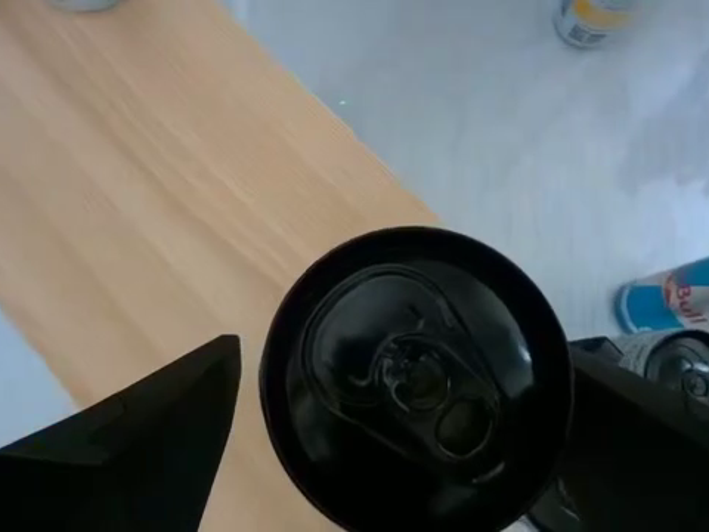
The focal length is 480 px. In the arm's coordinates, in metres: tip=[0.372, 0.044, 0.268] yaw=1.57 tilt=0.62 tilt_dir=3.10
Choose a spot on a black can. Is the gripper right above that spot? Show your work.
Black can: at (415, 380)
Where the gripper would land: (377, 355)
Error right in the image ≈ 0.004 m
Error up in the image ≈ -0.006 m
Image right, in the arm's axes = (cos(yaw), sin(yaw)) = (cos(1.57), sin(1.57)) = (0.001, 1.000)
Image up, in the arm's axes = (-sin(yaw), cos(yaw)) = (-1.000, 0.001)
Move = error right * image right + error up * image up = 0.004 * (0.001, 1.000) + (-0.006) * (-1.000, 0.001) = (0.006, 0.004) m
Goal = tip + move = (0.372, 0.044) + (0.006, 0.004) = (0.378, 0.048) m
Length of the move = sqrt(0.006^2 + 0.004^2) = 0.007 m
Lined up (within 0.02 m)? 0.007 < 0.02, so yes
